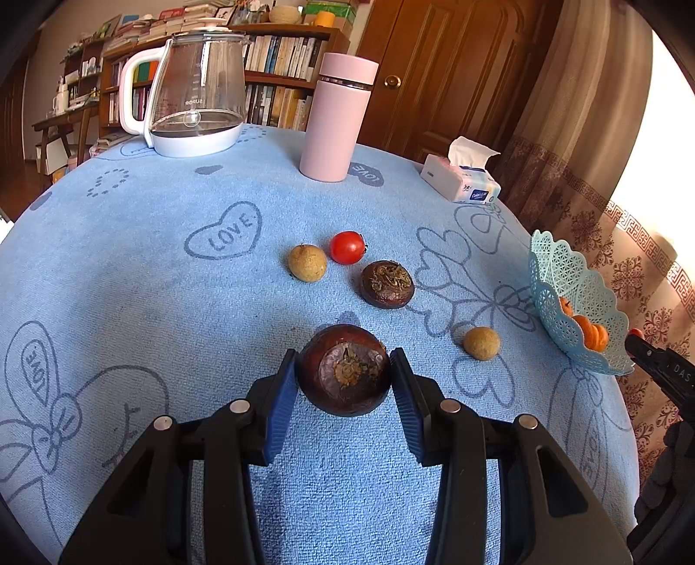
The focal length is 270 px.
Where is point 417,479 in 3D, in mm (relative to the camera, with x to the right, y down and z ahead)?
(38, 101, 110)

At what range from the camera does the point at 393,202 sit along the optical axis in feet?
1.019

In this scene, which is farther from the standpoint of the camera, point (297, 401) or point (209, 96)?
point (209, 96)

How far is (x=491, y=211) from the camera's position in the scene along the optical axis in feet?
1.376

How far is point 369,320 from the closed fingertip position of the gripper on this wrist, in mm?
53

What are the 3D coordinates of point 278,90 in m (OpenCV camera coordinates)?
(-0.288, -0.850, 0.900)

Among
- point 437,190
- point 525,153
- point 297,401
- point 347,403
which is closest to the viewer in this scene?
point 347,403

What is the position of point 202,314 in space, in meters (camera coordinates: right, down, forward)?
(-0.086, 0.016, 0.145)

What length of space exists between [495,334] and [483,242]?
0.591ft

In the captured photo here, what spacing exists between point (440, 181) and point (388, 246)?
23.1 centimetres

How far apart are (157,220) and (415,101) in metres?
1.222

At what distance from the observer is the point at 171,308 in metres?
0.140

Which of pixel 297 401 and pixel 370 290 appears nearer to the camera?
pixel 297 401

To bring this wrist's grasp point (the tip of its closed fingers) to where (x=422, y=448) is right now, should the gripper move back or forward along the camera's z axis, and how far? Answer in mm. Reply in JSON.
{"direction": "back", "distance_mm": 66}

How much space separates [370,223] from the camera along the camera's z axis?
263mm

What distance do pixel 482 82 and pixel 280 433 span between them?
1.406 metres

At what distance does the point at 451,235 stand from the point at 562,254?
18.7 cm

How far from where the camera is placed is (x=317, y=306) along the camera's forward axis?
0.575 ft

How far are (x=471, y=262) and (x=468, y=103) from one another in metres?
1.138

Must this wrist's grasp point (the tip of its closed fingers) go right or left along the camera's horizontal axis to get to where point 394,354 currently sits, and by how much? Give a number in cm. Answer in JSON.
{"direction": "right", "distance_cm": 2.1}

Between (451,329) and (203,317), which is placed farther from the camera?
(451,329)

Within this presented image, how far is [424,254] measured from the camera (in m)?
0.251

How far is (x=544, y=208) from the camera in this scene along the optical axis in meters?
0.737

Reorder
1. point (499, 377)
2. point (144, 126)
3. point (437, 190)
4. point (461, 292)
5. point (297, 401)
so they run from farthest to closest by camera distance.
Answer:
point (437, 190)
point (144, 126)
point (461, 292)
point (499, 377)
point (297, 401)

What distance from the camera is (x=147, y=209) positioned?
18.9 cm

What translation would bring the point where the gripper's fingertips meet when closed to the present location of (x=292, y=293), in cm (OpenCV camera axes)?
(-3.5, -3.0, 4.7)

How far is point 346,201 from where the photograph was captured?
28.1 centimetres
